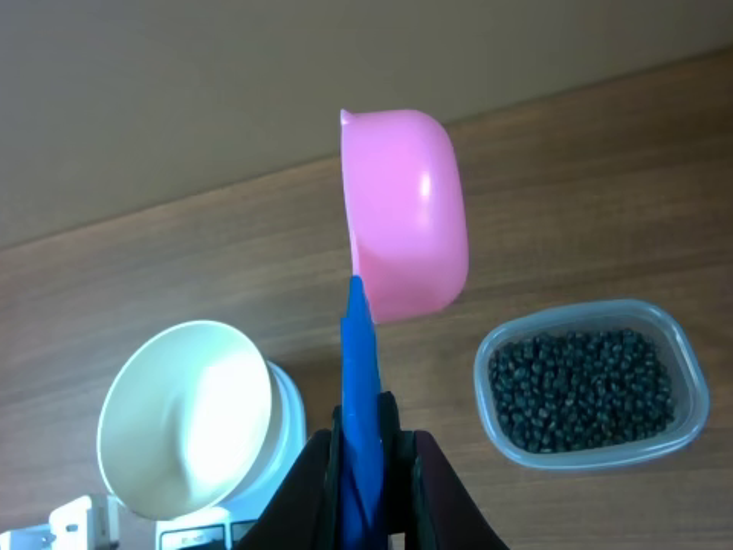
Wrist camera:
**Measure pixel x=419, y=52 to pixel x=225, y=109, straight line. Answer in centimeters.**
22.2 cm

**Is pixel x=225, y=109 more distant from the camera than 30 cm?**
yes

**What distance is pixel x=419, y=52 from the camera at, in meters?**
0.512 m

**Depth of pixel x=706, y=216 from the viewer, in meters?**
0.470 m

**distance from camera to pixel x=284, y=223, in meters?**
0.612 m

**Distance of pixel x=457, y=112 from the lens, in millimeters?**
593 mm

